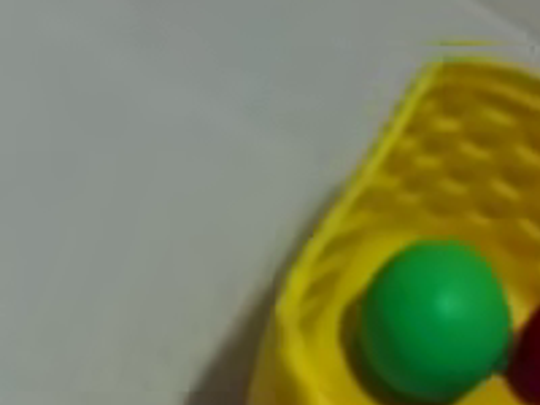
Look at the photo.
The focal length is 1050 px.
Question: What's the straight distance from the spot at pixel x=136, y=252 over to the spot at pixel x=20, y=17 in millimetres?
Answer: 135 mm

Question: Give me the range from the camera to the green fruit at pixel x=433, y=322. Report lengths in millimetres.
Answer: 413 mm

Question: Find the depth of the spot at pixel x=14, y=228. Report lengths in millimetres.
Answer: 417 mm

Question: Is the spot at pixel x=136, y=252 less than 200 mm away from where the picture was taken? Yes or no?
Answer: no

Question: What is the depth value of the spot at pixel x=303, y=125 in millimetres?
Answer: 514 mm

